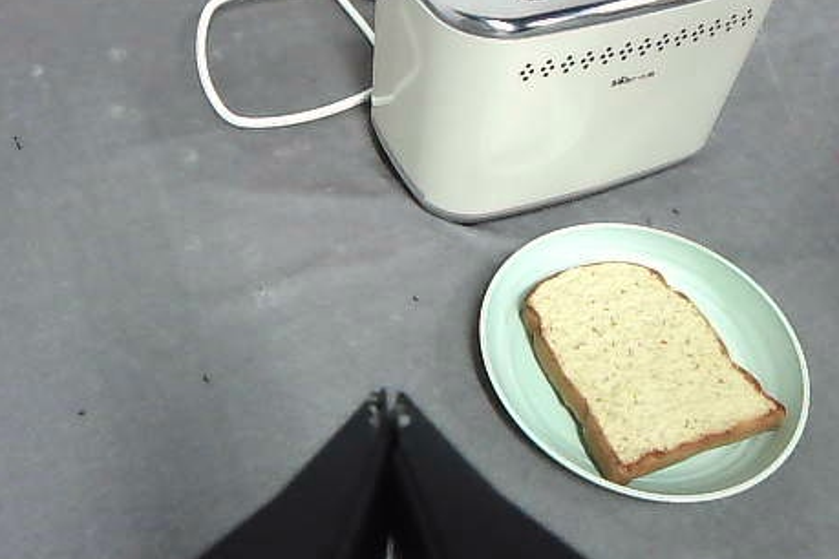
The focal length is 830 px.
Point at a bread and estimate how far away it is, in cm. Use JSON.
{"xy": [653, 388], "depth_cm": 49.6}
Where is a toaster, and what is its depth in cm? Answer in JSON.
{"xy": [551, 70], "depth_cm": 49.2}
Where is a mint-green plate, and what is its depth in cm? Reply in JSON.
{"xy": [759, 335], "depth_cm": 53.2}
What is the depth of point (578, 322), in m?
0.533
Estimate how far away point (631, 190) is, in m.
0.631
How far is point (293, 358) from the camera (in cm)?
52.6
